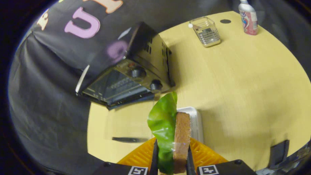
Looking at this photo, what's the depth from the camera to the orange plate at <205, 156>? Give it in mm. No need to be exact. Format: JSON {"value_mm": 77}
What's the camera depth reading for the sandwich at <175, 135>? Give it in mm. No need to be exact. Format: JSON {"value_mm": 99}
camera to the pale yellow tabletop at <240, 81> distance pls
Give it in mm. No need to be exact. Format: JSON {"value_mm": 235}
